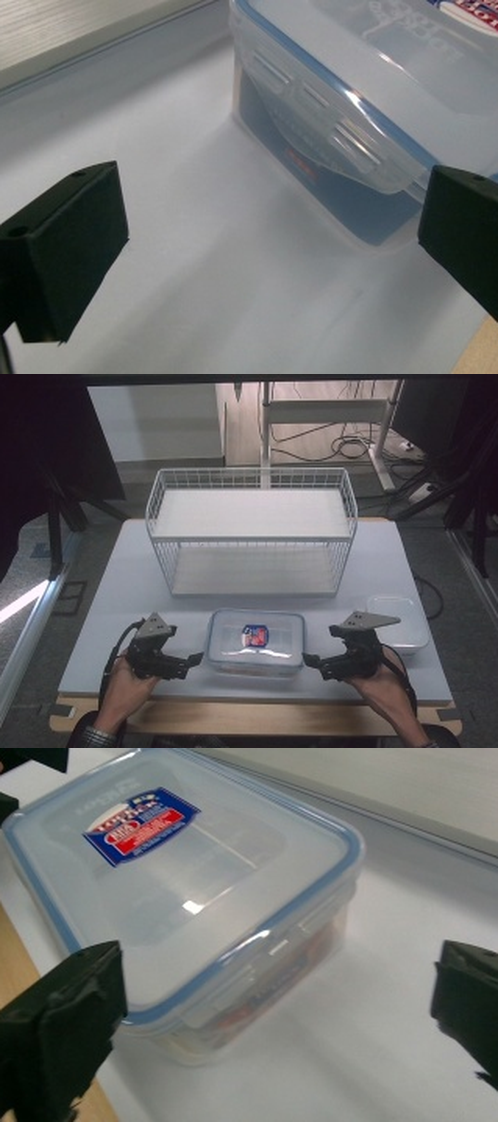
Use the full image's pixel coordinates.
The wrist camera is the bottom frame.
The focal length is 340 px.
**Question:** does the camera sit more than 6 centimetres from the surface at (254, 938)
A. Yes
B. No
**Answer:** A

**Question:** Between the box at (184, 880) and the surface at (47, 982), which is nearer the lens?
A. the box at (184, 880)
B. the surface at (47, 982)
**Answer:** B

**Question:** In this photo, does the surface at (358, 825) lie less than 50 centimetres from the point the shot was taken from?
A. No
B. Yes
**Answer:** B

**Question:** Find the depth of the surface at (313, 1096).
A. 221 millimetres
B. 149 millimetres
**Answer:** B

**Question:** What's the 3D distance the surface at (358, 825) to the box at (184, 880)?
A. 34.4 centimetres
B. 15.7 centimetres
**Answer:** B

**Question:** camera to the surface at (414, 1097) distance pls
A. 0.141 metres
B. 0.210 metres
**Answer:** A

